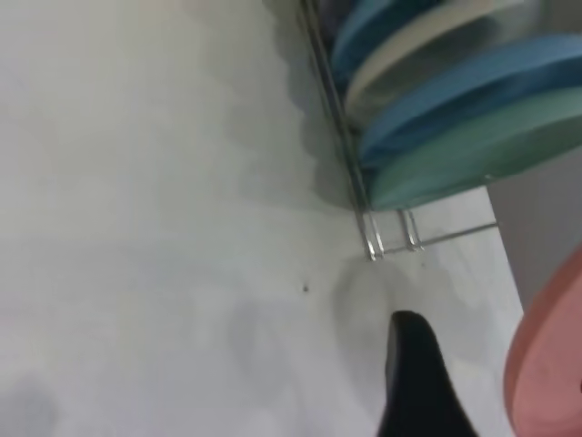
> Report the depth value at the spot at pixel x=404, y=110. Roughly is fine. Say it as you would aloud.
fourteen inches
> What's the camera's distance to the spot at pixel x=212, y=340? Roughly is fine. Say it as you would aloud.
eleven inches
> which is nearer, the spot at pixel x=45, y=107 or the spot at pixel x=215, y=40
the spot at pixel x=45, y=107
